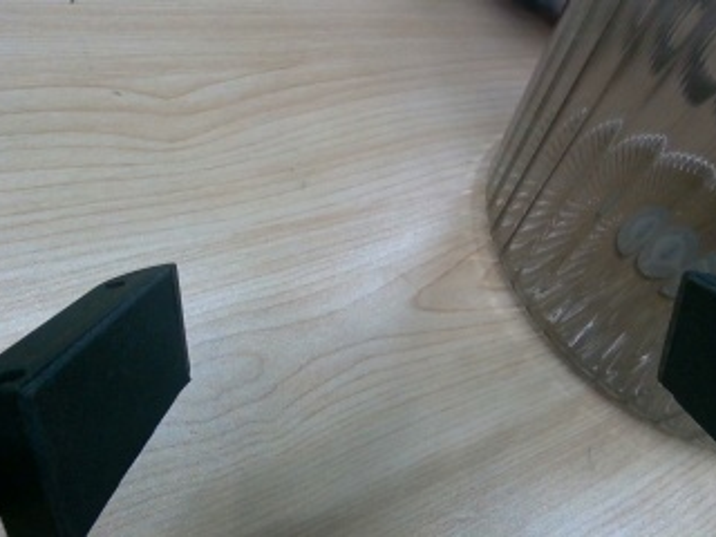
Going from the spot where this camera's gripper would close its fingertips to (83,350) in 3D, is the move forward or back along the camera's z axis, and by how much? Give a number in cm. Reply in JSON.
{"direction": "back", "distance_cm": 5.1}

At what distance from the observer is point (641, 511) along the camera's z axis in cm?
13.9

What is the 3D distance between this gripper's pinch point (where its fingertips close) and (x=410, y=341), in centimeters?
4.6

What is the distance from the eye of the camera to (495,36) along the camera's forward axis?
11.07 inches

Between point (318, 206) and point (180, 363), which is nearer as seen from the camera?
point (180, 363)

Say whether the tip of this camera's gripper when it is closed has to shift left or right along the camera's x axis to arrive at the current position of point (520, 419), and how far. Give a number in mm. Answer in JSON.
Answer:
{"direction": "right", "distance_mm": 36}

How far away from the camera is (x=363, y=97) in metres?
0.22

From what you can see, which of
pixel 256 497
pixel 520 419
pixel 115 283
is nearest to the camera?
pixel 115 283

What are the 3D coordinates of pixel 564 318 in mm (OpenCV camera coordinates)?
(69, 17, 159)

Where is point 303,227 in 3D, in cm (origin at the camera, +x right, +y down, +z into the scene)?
(-1.9, -1.5, 17.3)

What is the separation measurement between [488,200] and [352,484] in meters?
0.12

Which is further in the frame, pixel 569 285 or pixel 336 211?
pixel 336 211

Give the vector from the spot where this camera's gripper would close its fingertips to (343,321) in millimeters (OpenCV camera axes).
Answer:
(-19, 9, 42)

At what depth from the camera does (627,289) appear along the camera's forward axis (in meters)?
0.14

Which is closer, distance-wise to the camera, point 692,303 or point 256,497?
point 692,303

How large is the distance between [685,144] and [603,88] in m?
0.03

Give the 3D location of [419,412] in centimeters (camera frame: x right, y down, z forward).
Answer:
(1.8, 4.3, 14.3)

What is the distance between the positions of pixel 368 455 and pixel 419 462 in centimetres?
1.5

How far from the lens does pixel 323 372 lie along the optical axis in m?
0.14

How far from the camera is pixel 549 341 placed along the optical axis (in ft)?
0.55

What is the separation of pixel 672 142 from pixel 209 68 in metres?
0.18

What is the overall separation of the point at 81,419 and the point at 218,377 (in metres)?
0.08

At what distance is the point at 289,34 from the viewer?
0.24 m

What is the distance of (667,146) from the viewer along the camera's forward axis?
0.391 ft

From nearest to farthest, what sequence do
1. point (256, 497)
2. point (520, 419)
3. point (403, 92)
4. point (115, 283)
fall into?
point (115, 283) < point (256, 497) < point (520, 419) < point (403, 92)

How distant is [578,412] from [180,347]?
12.5cm

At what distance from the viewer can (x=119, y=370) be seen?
0.07m
